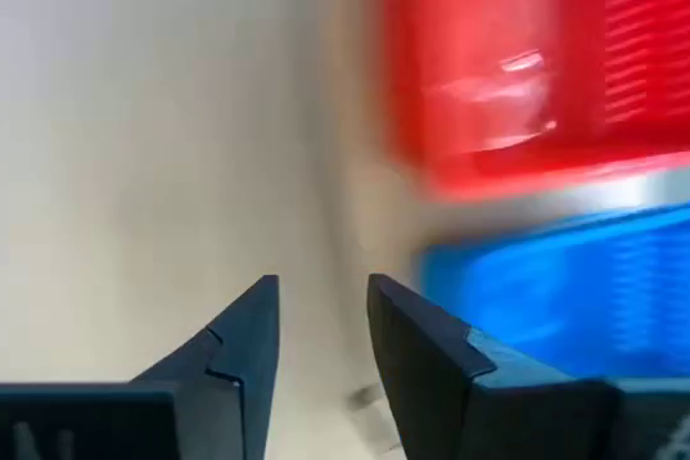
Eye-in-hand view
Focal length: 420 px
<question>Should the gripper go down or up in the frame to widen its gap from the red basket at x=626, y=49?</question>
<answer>down</answer>
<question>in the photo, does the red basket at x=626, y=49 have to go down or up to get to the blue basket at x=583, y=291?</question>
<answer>down</answer>
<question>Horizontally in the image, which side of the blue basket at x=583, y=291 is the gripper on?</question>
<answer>left</answer>
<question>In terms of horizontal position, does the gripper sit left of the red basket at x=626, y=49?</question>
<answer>yes</answer>
